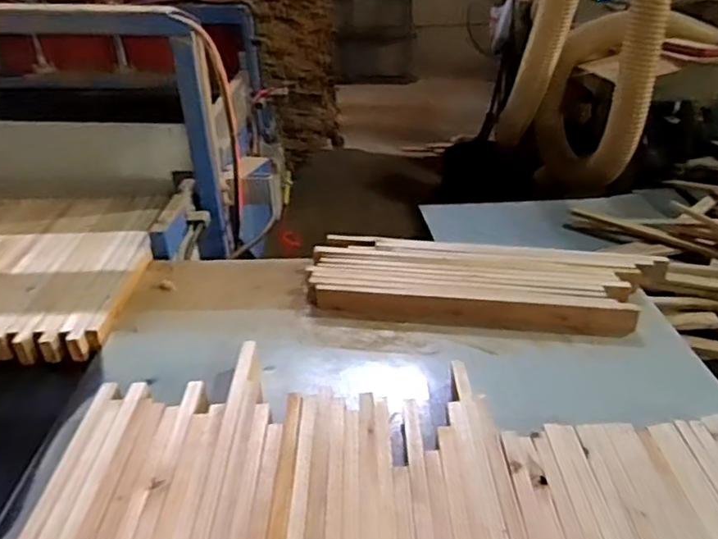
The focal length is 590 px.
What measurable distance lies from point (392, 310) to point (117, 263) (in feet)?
1.516

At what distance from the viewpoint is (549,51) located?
2.131 m

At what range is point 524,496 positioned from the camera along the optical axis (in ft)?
1.851

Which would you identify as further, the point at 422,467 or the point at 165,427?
the point at 165,427

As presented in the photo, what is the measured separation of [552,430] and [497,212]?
4.860 ft

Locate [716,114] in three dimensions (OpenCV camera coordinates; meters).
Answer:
(1.414, -0.608, 2.208)

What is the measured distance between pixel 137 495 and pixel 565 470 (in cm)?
42.7

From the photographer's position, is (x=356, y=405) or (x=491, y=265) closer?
(x=356, y=405)

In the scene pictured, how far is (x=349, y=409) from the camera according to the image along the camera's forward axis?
0.692 m

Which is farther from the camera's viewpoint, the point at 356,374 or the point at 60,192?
the point at 60,192

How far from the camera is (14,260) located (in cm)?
107.9

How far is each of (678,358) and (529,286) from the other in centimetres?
24.8

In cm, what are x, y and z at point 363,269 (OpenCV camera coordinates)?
(1.3, 0.3, 98.9)

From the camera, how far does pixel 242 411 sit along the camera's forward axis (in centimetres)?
69.3

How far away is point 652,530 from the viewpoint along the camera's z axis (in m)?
0.522

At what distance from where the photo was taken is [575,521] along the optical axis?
0.536 m

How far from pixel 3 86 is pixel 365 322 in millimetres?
1943

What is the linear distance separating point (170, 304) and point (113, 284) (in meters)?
0.102

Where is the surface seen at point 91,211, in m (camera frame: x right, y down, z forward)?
(-0.525, -0.112, 1.272)

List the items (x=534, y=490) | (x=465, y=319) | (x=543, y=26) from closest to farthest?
(x=534, y=490) < (x=465, y=319) < (x=543, y=26)

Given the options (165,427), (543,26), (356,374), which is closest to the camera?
(165,427)

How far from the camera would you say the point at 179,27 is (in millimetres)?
1152

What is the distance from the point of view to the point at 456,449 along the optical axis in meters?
0.628
